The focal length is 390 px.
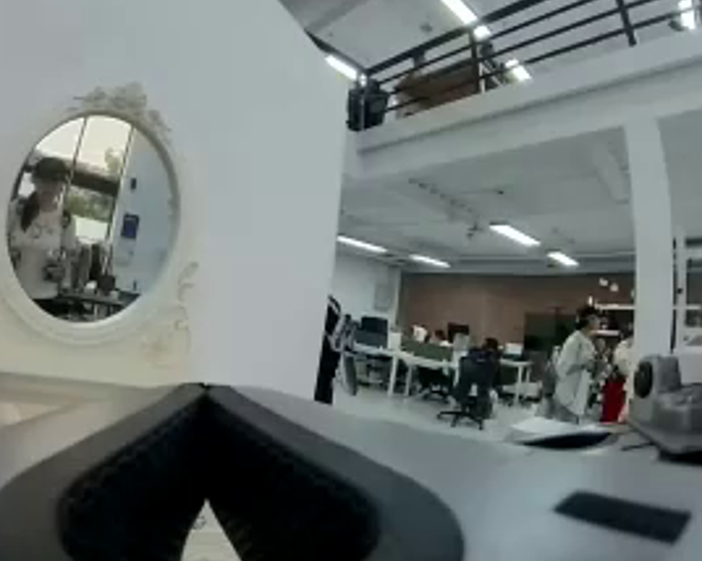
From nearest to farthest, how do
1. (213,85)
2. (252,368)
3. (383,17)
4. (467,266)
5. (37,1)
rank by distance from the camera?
(37,1) < (213,85) < (252,368) < (383,17) < (467,266)

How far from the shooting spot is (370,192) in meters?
4.339

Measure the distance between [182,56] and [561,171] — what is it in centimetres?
374.9

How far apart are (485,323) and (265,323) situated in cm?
676.4

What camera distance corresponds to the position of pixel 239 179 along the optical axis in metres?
1.189

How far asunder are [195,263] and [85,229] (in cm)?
32.4

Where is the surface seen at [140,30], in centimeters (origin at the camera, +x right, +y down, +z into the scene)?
(-58.4, -73.8, 89.1)

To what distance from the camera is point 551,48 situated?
377.4 centimetres

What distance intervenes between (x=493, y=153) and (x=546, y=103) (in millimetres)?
567

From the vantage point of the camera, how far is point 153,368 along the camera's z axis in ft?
3.240

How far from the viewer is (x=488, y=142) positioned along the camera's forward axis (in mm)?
3204

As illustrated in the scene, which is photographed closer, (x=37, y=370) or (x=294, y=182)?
(x=37, y=370)

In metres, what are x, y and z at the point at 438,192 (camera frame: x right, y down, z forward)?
(0.992, -0.938, 4.475)

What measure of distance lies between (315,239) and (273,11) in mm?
904

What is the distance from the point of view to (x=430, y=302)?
779.3cm

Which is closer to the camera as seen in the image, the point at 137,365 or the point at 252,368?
the point at 137,365

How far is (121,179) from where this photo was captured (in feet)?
2.976

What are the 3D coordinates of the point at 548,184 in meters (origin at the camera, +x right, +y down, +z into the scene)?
(2.103, -0.909, 4.159)

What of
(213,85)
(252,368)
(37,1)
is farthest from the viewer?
(252,368)

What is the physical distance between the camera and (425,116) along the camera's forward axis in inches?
136.15

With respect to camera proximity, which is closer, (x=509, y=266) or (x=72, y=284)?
(x=72, y=284)

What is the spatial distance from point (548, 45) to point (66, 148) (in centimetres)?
463.4

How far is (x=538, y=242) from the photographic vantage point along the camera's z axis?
18.845 ft
